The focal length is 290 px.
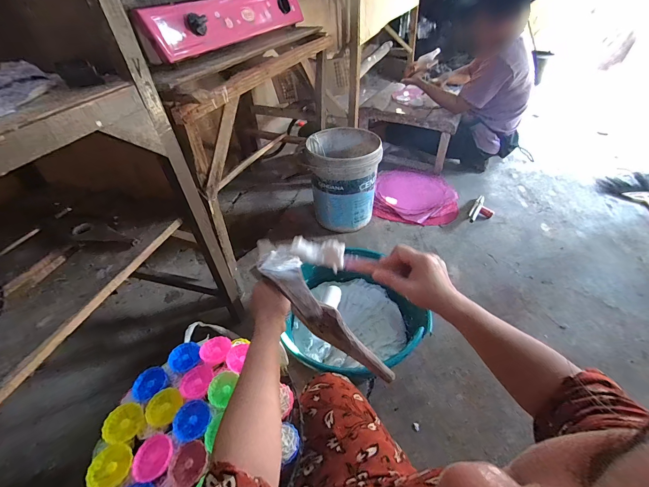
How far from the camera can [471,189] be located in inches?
62.14

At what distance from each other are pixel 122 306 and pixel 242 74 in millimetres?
930

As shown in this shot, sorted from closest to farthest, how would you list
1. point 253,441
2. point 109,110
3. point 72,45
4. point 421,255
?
1. point 253,441
2. point 421,255
3. point 109,110
4. point 72,45

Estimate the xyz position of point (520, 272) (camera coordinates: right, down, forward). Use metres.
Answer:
(0.765, 0.113, 1.126)

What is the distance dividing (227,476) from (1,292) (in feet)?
1.86

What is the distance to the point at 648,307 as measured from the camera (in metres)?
0.97

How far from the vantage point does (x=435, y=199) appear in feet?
4.72

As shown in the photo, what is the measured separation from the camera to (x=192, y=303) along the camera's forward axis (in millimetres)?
1103

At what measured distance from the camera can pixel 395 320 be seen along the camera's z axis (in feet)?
3.01

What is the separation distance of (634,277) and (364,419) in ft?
3.93

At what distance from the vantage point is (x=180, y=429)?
51.3cm

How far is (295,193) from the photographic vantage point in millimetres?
1559

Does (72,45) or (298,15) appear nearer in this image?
(72,45)

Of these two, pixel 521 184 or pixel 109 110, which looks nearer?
pixel 109 110

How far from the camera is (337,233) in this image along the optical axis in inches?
52.94

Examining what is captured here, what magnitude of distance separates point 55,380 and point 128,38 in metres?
0.99

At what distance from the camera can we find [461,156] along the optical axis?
1.71 meters

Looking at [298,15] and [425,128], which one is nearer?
[298,15]

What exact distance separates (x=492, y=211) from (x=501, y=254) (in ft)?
0.90

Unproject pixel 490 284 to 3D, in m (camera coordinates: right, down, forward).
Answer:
(0.622, 0.152, 1.080)

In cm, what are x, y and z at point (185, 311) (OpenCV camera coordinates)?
(-50.5, 24.6, 107.3)

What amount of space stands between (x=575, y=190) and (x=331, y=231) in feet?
4.21

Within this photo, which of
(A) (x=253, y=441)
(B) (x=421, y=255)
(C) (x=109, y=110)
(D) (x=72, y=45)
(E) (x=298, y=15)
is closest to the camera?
(A) (x=253, y=441)
